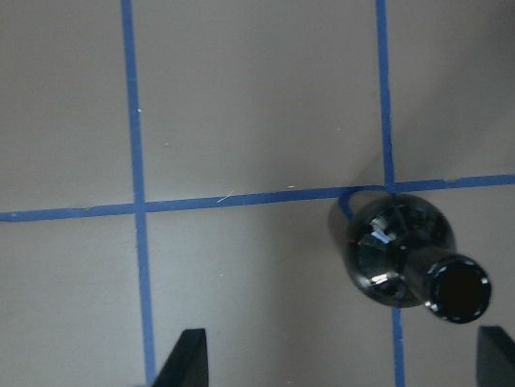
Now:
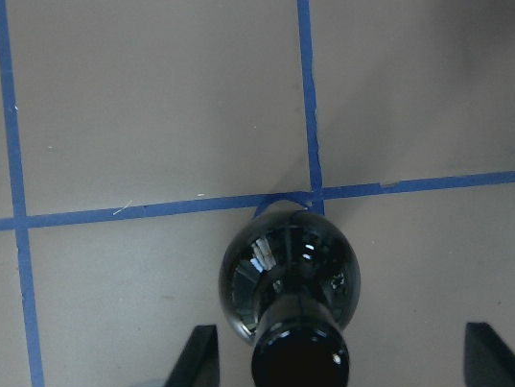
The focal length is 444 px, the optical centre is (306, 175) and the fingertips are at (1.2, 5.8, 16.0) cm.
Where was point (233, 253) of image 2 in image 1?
[355, 230]
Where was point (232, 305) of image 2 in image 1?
[358, 266]
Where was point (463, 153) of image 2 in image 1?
out of view
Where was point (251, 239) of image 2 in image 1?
[369, 218]
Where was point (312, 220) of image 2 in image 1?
[413, 200]
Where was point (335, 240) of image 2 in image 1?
[436, 215]
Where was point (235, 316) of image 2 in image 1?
[360, 274]
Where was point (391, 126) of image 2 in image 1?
[454, 130]
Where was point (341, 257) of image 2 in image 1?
[444, 231]
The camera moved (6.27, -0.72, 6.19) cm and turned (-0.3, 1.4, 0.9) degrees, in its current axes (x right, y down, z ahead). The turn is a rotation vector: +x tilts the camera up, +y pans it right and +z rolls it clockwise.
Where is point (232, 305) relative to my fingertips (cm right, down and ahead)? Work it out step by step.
In image 1: (358, 266)
Lens distortion: small
With the camera's turn undone = (358, 266) rotated by (0.3, -1.4, -0.9) degrees = (348, 263)
Parallax in x = 348 − 232 = 116 px
Pixels from centre = 348 − 306 = 42 px
Depth = (focal length × move right − pixels from centre × move ahead) ÷ parallax = (444 × 6.27 − 42 × 6.19) ÷ 116 = (2783.88 − 259.98) ÷ 116 = 2523.9 ÷ 116 = 21.8 cm
Right of the camera = (x − centre x) × depth ÷ focal length = (232 − 306) × 21.8 ÷ 444 = -3.6 cm
Down from the camera = (y − centre y) × depth ÷ focal length = (305 − 175) × 21.8 ÷ 444 = 6.4 cm
From the fingertips = (right, down, depth) − fingertips = (-3.6, 6.4, 21.8) − (1.2, 5.8, 16.0) = (-4.8, 0.6, 5.8) cm
Would the fingertips close on that exact spot? no
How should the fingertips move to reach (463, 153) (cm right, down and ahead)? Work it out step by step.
In image 1: out of view, so can't triangulate
Depth by eye ≈ 38.2 cm
Right of the camera = (x − centre x) × depth ÷ focal length = (463 − 306) × 38.2 ÷ 444 = 13.5 cm
Down from the camera = (y − centre y) × depth ÷ focal length = (153 − 175) × 38.2 ÷ 444 = -1.9 cm
From the fingertips = (right, down, depth) − fingertips = (13.5, -1.9, 38.2) − (1.2, 5.8, 16.0) = (12.3, -7.7, 22.2) cm
Would the fingertips close on that exact spot? no
